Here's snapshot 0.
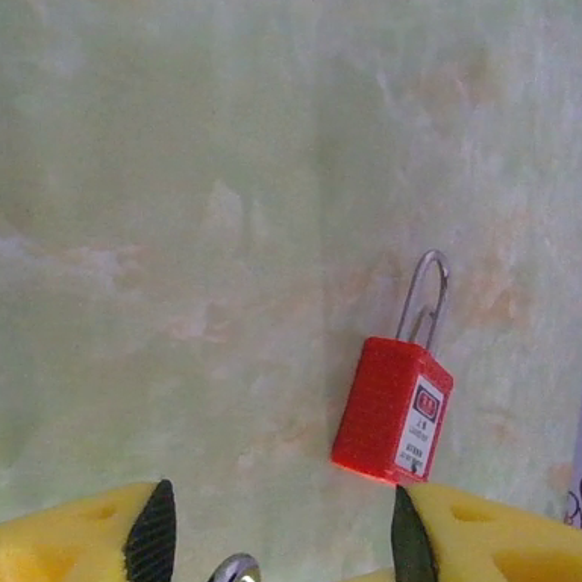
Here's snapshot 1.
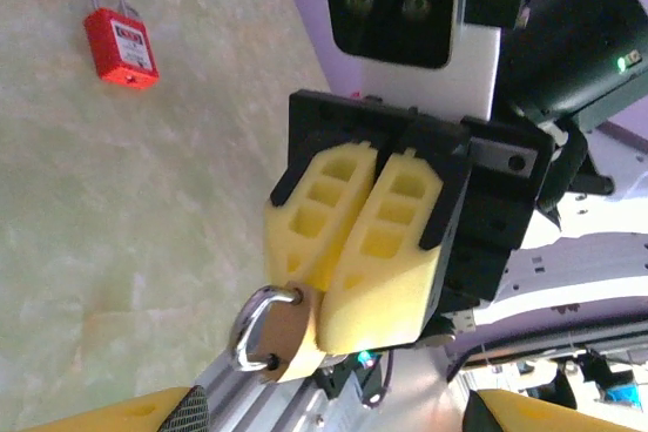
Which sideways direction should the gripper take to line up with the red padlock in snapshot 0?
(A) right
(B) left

A

